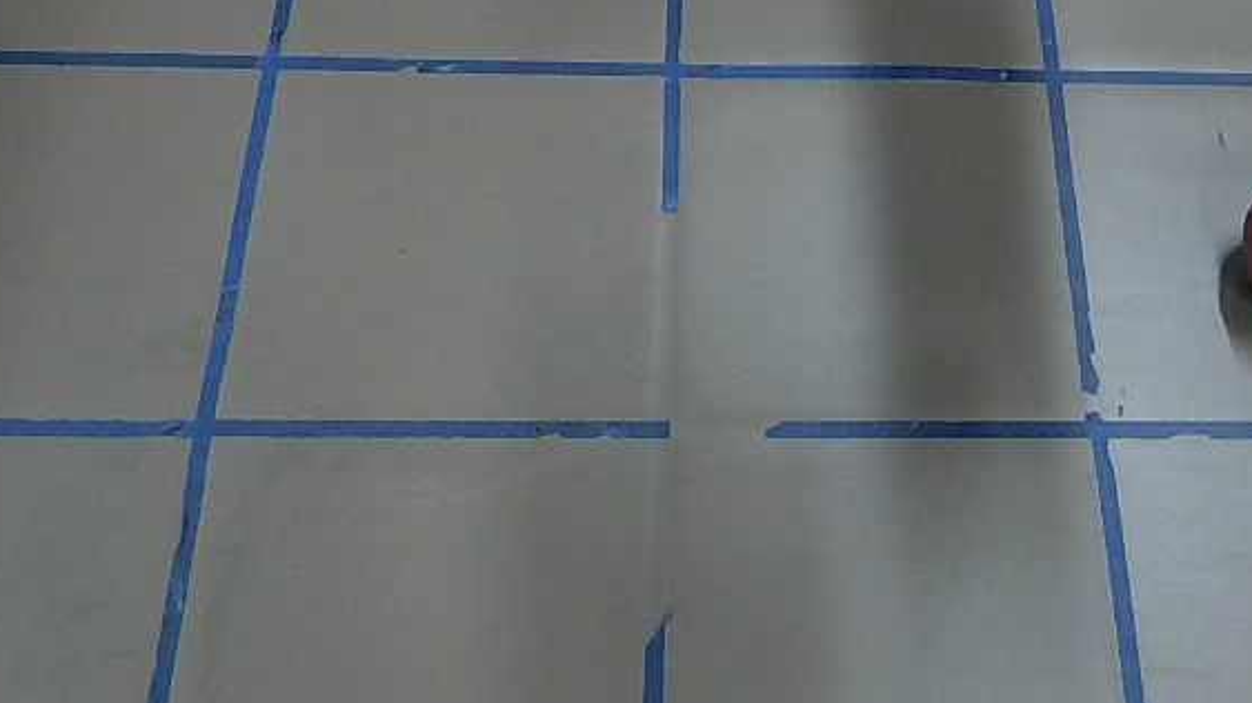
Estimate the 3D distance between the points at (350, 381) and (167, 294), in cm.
11.9
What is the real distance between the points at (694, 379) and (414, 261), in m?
0.180
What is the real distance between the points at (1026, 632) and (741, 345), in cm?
22.0
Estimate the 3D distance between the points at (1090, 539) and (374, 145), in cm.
47.6
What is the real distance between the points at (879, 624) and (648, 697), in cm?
12.4
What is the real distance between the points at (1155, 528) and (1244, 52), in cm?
33.1
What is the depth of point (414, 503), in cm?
82.9
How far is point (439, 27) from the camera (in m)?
0.982
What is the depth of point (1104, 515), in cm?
83.9
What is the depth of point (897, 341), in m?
0.886
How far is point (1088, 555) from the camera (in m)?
0.829
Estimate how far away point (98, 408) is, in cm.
84.3
